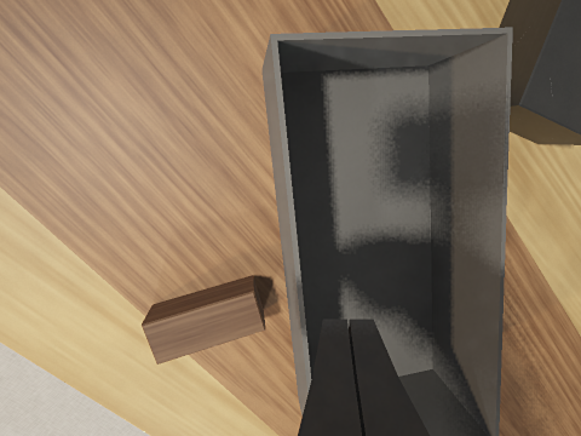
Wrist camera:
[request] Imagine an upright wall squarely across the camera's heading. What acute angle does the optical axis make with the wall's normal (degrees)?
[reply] 76°
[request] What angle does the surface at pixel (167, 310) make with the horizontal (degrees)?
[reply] 89°
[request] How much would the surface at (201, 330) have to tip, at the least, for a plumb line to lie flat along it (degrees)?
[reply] 90°
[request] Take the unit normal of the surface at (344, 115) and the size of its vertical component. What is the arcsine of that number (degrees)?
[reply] 90°
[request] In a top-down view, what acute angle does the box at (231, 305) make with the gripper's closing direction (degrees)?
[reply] 14°
